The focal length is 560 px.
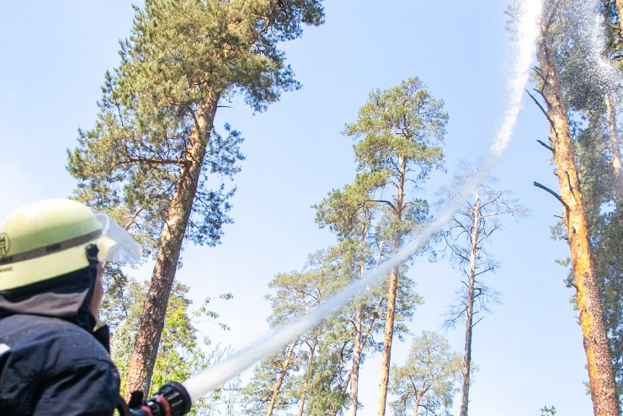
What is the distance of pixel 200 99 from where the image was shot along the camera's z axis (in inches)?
478

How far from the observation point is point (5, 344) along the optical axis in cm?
168

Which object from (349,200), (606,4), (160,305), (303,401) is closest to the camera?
(160,305)

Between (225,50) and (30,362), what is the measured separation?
11159 mm

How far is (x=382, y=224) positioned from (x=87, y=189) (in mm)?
11487

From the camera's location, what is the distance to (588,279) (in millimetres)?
10168

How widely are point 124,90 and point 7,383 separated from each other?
12.1 meters

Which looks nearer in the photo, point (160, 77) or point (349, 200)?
point (160, 77)

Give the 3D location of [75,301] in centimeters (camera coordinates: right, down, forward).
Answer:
(-82, 33, 192)

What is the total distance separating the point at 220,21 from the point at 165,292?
18.4ft

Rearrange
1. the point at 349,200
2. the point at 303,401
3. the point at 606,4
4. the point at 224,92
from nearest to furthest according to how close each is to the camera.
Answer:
the point at 224,92 → the point at 606,4 → the point at 349,200 → the point at 303,401

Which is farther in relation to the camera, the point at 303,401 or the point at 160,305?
the point at 303,401

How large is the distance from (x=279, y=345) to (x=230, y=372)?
0.62 metres

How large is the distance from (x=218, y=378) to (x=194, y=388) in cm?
15

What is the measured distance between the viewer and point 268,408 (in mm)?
31159

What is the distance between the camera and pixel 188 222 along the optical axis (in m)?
12.2

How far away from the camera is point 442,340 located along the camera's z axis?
34110 mm

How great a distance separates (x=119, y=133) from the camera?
1254cm

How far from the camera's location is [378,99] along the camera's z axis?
2219cm

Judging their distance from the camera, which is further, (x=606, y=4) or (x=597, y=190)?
(x=597, y=190)

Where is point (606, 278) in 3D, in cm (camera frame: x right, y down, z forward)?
(1262, 303, 2334)

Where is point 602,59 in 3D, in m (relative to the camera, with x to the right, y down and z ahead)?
(8.92, -4.50, 17.45)

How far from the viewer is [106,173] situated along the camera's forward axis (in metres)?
12.8
